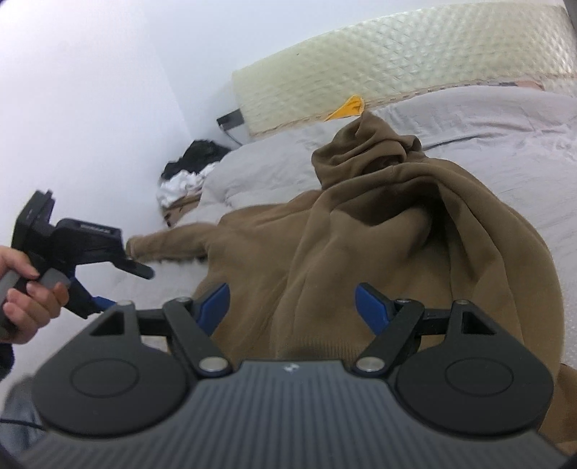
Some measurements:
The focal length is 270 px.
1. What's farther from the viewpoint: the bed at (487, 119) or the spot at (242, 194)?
The spot at (242, 194)
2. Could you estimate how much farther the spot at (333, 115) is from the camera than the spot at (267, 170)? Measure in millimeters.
155 mm
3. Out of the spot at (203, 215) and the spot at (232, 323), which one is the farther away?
The spot at (203, 215)
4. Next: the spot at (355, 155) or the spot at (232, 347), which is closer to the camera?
The spot at (232, 347)
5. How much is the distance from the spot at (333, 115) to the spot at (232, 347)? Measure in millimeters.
1014 mm
